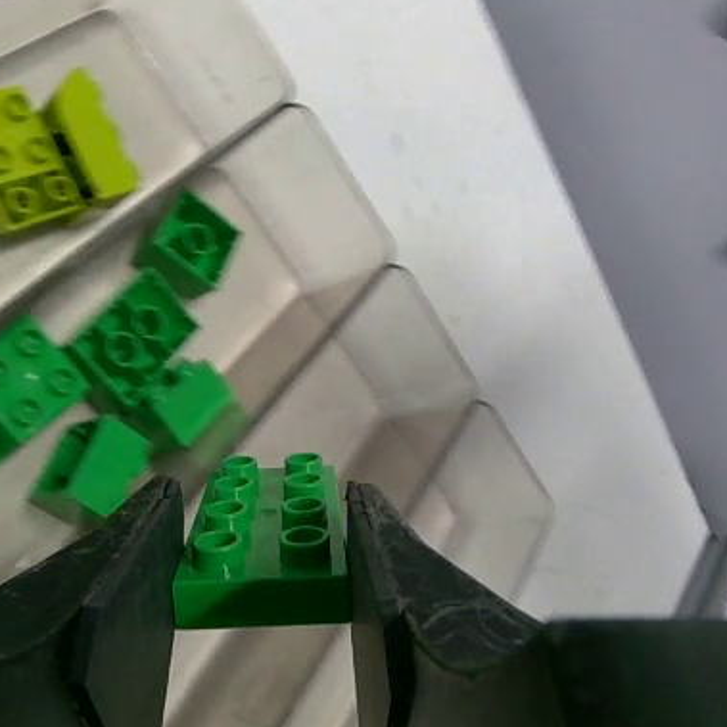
Q1. If you were aiming the camera, would you swing it right or left to put the yellow-green lego at 87,137 dead centre?
A1. Left

Q2. A person stands in front of the camera, facing it. Which of their hands, left or right, is nearer to the green brick at 188,248?
A2. Right

